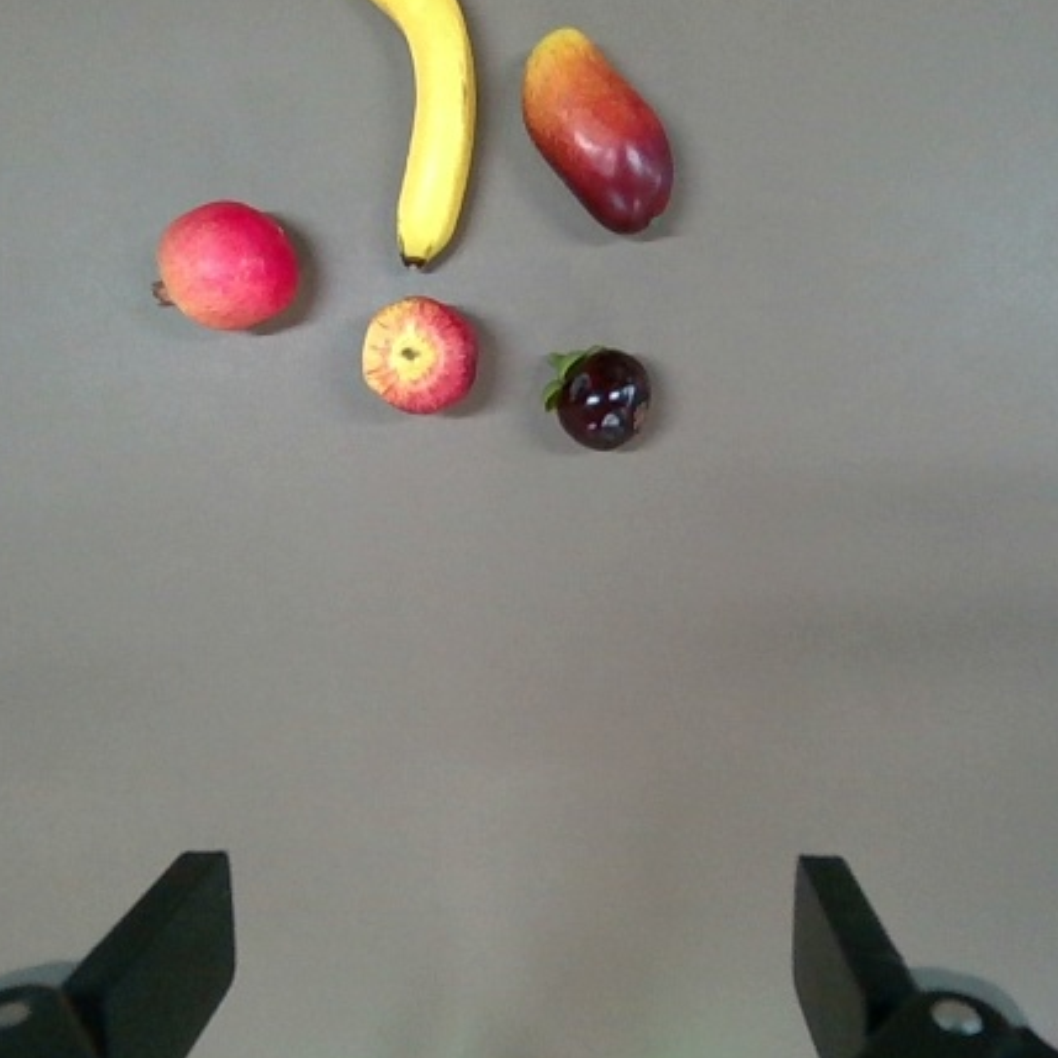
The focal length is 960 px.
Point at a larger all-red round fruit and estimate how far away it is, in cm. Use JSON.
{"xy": [233, 265], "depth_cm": 55.2}
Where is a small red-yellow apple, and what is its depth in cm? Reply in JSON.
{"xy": [420, 351], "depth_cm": 55.8}
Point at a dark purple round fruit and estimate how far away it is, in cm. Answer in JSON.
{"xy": [607, 395], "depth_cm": 56.8}
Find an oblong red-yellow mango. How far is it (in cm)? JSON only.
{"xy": [602, 129], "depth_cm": 53.9}
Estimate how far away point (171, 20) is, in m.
0.593
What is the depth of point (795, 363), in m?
0.609
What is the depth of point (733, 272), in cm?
60.2
